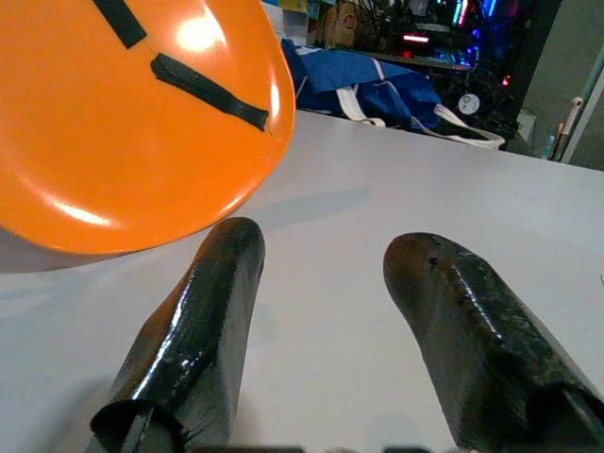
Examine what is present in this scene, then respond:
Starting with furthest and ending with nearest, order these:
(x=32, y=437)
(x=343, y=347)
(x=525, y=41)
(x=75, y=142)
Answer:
(x=525, y=41)
(x=75, y=142)
(x=343, y=347)
(x=32, y=437)

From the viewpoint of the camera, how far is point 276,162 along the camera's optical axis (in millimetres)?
312

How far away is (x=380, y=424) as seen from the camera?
141mm

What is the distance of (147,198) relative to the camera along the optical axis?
0.809 ft

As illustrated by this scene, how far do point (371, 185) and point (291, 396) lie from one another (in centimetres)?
28.6

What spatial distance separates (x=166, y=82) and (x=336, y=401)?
8.71 inches

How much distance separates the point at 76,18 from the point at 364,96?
0.696m

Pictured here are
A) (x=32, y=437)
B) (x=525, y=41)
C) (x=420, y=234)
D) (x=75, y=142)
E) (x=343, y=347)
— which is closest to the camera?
(x=420, y=234)

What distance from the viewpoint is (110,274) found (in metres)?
0.208

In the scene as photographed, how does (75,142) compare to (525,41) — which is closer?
(75,142)

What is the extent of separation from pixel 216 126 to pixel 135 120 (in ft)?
0.198

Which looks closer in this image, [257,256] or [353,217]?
[257,256]

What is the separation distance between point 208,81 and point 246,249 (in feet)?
0.738

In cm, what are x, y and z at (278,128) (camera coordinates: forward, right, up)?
(31.7, -1.9, 7.7)

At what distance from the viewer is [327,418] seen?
142 mm

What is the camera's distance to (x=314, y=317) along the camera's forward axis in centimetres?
19.4

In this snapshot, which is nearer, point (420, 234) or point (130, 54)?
point (420, 234)

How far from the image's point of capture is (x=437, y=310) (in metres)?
0.079

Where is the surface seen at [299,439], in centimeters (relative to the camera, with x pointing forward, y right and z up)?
(13.4, -0.1, -7.7)

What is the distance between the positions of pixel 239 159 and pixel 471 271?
24.4 centimetres

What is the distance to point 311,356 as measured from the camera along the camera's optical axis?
0.170 meters

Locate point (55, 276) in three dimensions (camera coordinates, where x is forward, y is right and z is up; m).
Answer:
(0.203, -0.131, -0.029)

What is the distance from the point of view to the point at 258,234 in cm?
9.8
